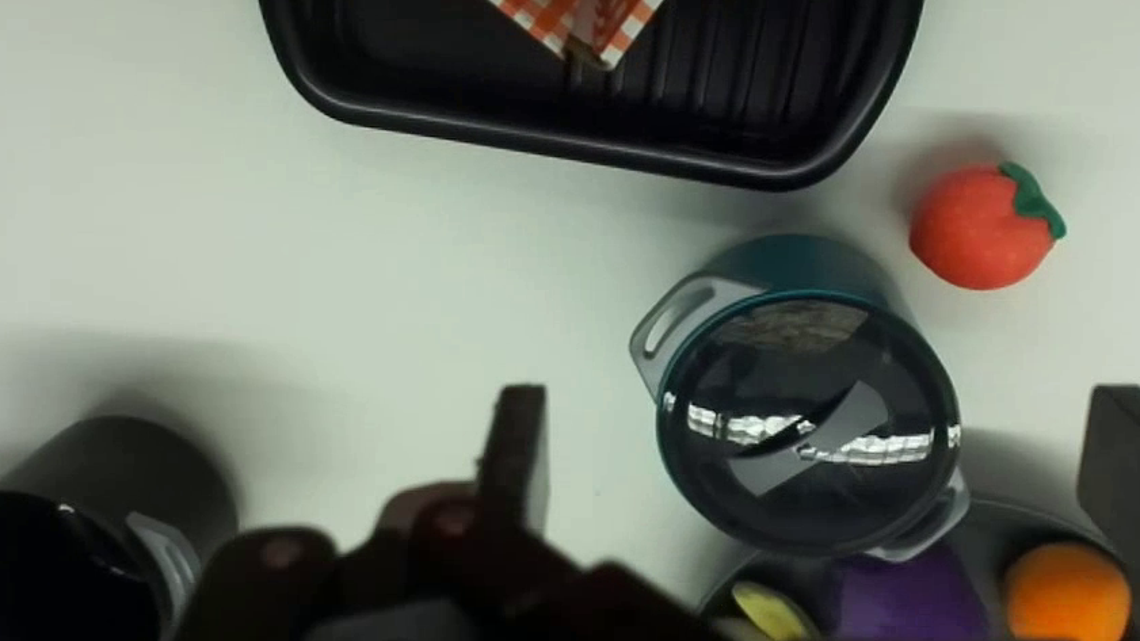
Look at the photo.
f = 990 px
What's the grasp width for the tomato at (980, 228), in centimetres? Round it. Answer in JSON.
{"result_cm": 5}
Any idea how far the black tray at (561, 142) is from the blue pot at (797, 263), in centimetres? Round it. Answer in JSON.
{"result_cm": 11}
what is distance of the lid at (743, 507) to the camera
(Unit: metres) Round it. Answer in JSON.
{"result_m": 0.39}
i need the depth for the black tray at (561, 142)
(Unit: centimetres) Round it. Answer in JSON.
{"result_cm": 41}
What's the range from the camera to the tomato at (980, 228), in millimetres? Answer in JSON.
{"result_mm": 386}
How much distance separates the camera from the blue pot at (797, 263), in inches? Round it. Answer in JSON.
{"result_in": 15}
